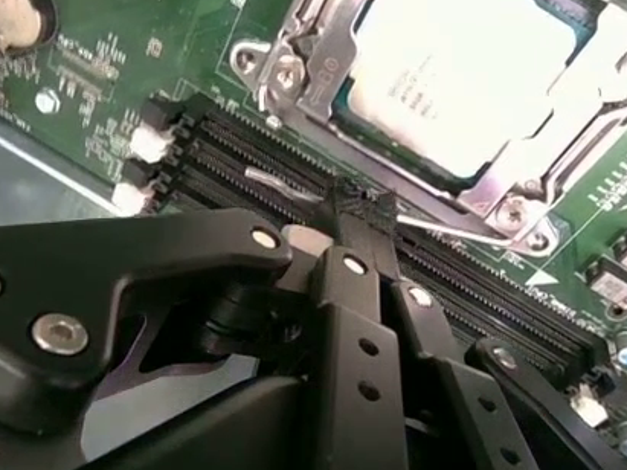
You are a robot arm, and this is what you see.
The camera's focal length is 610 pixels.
distance camera the spot at pixel (52, 67) 18.5 centimeters
What distance is there between the spot at pixel (162, 162) and the spot at pixel (369, 229)? 6.9 centimeters
Check whether the distance from the camera to the spot at pixel (162, 162) is below 30 centimeters. Yes or no? yes
